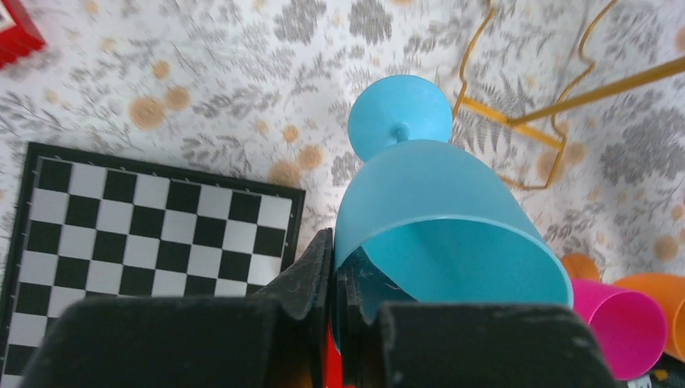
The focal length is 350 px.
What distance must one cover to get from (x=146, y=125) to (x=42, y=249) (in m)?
0.18

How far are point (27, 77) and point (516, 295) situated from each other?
1.787 ft

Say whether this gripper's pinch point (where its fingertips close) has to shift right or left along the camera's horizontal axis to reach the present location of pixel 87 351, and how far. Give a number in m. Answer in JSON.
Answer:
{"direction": "left", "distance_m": 0.020}

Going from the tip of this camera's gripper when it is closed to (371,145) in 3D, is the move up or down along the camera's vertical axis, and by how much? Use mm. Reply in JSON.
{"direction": "up", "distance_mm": 57}

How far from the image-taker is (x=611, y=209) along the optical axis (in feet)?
1.62

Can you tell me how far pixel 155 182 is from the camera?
15.87 inches

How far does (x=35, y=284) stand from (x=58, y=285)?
0.077ft

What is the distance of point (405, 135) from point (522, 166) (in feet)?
1.02

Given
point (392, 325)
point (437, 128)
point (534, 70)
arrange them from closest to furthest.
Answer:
point (392, 325)
point (437, 128)
point (534, 70)

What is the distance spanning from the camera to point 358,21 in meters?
0.45

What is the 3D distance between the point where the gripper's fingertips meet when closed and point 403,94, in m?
0.13

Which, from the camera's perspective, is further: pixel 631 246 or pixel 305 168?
pixel 631 246

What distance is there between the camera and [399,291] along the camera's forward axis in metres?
0.08

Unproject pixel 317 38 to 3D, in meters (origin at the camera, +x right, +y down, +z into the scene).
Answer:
(-0.034, -0.203, 0.441)

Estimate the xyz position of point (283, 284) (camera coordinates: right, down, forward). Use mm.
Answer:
(-15, 22, 88)

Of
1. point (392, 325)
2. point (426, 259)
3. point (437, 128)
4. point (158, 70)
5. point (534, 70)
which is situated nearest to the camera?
point (392, 325)

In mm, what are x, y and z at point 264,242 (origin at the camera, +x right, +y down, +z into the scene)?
(-96, 54, 419)

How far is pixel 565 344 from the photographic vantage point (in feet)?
0.10

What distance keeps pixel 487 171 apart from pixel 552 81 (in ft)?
1.50

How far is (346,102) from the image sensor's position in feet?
1.47

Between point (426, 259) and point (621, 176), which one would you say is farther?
point (621, 176)

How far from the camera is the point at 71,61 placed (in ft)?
1.34

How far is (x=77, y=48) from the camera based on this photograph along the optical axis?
16.10 inches

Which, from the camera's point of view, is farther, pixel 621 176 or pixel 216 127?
pixel 621 176

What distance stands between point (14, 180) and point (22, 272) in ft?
0.35

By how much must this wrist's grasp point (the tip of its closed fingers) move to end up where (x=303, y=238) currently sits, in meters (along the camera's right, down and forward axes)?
(-0.050, 0.033, 0.296)

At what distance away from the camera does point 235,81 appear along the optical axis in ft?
1.41
